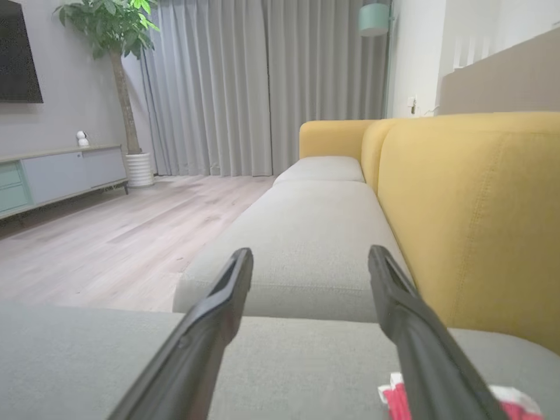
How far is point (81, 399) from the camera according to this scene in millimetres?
312

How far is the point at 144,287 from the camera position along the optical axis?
50.81 inches

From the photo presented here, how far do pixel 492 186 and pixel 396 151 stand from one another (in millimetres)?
674

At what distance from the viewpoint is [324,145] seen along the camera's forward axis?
2838 mm

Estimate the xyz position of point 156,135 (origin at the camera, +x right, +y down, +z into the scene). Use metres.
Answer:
(-1.636, -0.980, 4.061)

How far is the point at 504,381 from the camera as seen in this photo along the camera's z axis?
0.298m

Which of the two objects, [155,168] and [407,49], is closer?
[407,49]

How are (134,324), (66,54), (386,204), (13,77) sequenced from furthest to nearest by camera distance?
(66,54)
(13,77)
(386,204)
(134,324)

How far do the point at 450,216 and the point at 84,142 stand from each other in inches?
134.28

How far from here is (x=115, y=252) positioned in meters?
1.682

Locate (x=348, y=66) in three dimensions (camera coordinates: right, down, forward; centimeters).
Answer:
(80.0, -166.2, 340.4)

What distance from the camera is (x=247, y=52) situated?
3.566 m

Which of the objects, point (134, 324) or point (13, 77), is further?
point (13, 77)

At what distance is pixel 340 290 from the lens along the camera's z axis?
1.934ft

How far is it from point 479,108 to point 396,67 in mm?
1955

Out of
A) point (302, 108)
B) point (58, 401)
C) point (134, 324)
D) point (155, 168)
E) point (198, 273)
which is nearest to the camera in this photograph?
point (58, 401)

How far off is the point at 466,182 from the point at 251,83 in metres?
3.577

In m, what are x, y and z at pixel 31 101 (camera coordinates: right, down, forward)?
(-1.960, -0.857, 2.444)

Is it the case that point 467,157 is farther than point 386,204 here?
No

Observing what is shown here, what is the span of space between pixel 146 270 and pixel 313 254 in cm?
106.7

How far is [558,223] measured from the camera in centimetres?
40.0

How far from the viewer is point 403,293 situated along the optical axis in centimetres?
8.0

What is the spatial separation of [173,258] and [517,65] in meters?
1.635
